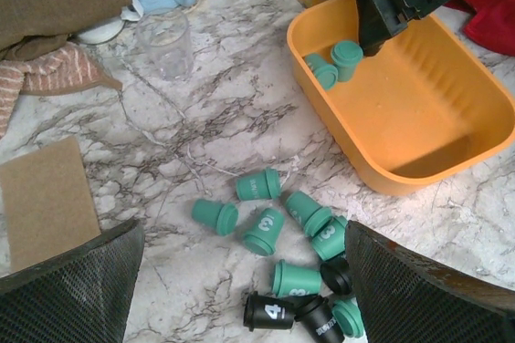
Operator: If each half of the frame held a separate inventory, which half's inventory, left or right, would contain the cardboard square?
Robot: left
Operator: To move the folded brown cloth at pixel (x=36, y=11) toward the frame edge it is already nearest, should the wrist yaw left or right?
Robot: right
